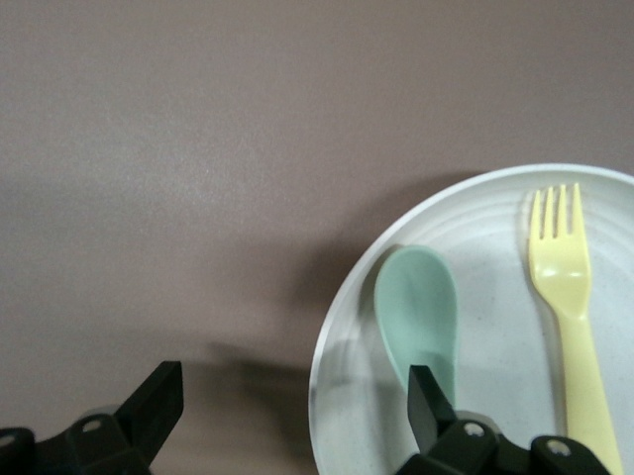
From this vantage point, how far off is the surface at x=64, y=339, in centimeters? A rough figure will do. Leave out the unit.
17
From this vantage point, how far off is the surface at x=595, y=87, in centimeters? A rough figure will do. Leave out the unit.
18
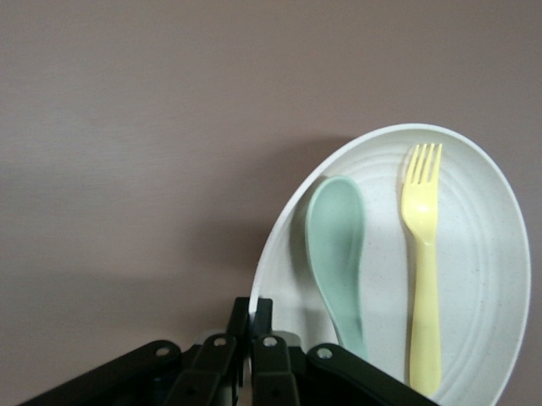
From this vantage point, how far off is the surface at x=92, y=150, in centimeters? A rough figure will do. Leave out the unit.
19
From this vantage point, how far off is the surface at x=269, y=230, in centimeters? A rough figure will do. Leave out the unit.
21
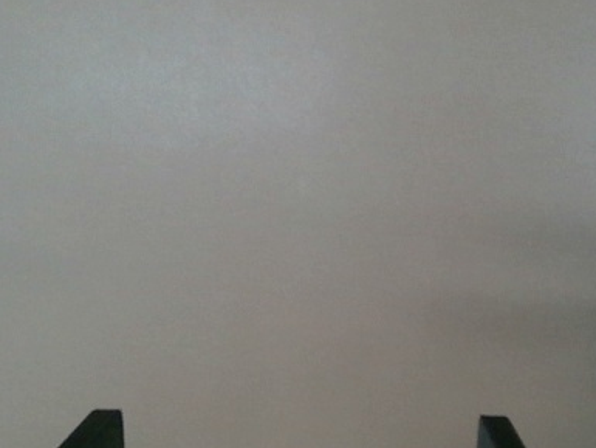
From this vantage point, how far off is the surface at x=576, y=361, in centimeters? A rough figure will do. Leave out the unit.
60
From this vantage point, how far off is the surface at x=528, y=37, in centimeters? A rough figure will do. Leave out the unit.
57
